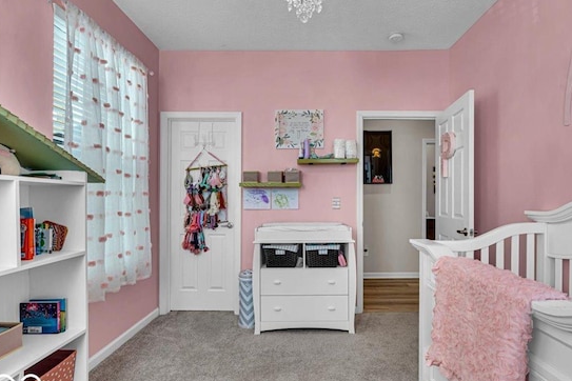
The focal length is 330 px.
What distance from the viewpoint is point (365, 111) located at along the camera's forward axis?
3.19m

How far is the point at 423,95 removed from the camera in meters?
3.18

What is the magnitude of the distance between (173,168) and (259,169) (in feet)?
2.80

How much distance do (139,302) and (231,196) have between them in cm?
121

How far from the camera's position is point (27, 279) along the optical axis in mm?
1684

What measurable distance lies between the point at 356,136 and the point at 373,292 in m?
1.89

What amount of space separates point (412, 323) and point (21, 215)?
2.82 m

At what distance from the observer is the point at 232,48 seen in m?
3.21

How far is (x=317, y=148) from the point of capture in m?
3.20

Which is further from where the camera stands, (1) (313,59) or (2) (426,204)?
(2) (426,204)

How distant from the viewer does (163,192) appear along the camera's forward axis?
3242 mm

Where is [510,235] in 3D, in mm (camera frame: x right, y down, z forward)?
(1159, 231, 1645)

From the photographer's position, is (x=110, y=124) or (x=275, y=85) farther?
(x=275, y=85)

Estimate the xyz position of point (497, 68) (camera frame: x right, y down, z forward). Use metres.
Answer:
(1.50, -0.86, 2.29)

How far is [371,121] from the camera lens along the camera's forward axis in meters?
4.47

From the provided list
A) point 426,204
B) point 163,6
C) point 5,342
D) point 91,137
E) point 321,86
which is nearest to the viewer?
point 5,342

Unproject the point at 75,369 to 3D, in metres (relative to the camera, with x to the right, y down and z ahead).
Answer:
(-1.04, 0.89, 1.69)

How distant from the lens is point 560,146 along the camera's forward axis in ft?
5.53

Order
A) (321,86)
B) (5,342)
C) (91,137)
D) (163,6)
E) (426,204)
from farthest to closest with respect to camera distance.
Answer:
1. (426,204)
2. (321,86)
3. (163,6)
4. (91,137)
5. (5,342)

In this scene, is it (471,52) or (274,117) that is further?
(274,117)

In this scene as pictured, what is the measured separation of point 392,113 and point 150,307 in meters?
2.89

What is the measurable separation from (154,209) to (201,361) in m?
1.49

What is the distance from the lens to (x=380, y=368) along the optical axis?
2.08m
